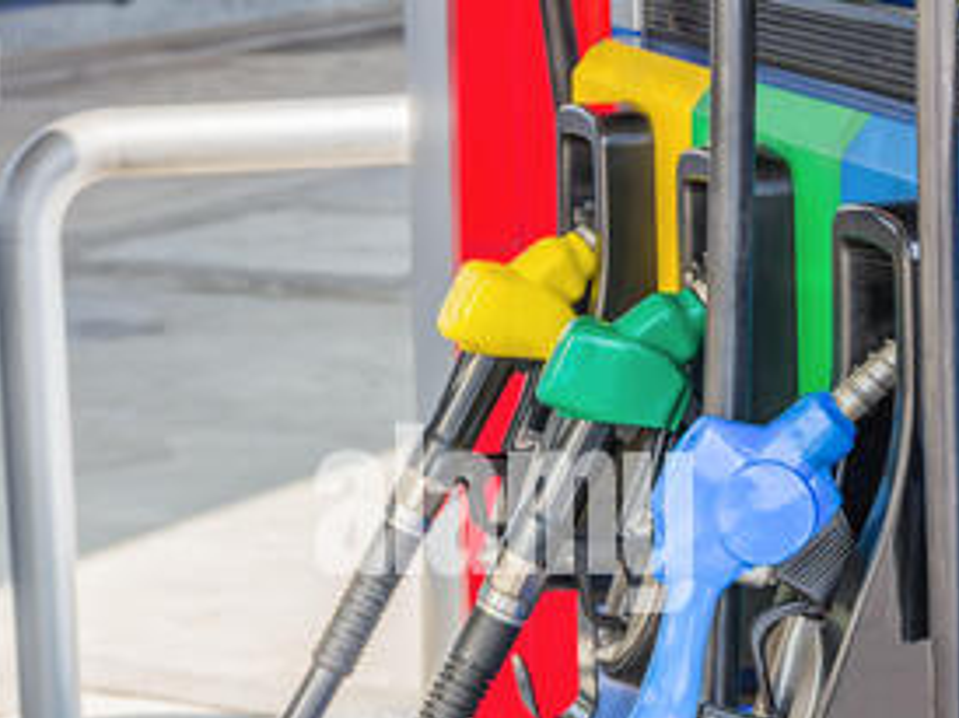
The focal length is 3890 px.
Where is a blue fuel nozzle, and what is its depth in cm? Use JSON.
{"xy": [740, 527], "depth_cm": 265.5}
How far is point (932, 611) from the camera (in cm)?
265.5
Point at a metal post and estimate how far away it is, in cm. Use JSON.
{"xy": [50, 387], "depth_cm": 489.4}
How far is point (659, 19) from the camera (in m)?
3.356
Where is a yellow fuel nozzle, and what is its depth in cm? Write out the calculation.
Location: (519, 299)
Endpoints: (446, 337), (596, 253)
Size in the image = sqrt((596 - 446)**2 + (337 - 253)**2) = 172 px
True size ~ 13.8 cm
Distance from the camera = focal length * true size / size in the image = 3890 * 13.8 / 172 = 312.1 cm
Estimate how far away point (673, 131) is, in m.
3.115
